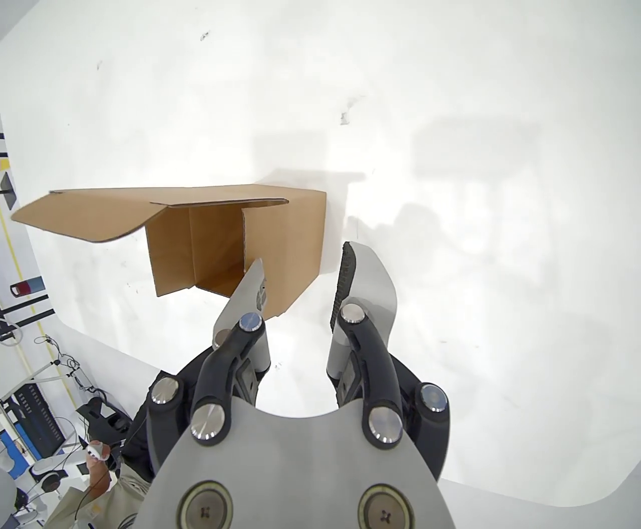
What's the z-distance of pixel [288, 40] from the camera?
Maybe 19.2 cm.
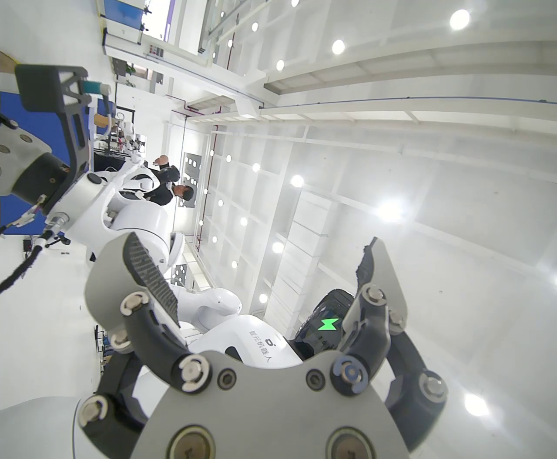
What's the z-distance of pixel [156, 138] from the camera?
Maybe 731.9 cm.
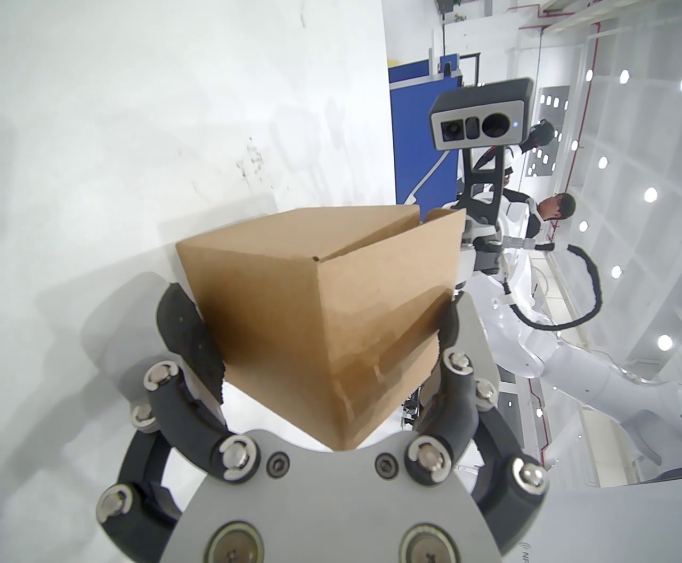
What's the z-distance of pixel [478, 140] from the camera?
Maybe 18.3 cm.
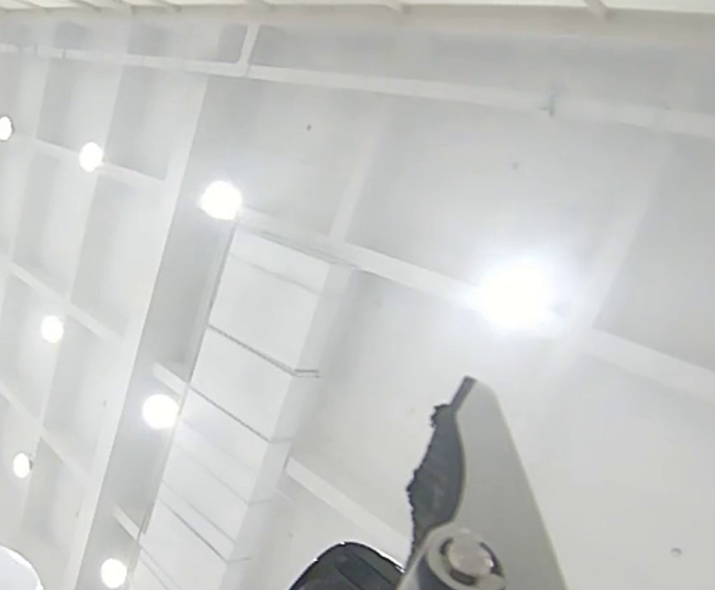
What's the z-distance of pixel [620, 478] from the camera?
Maybe 462.5 cm.
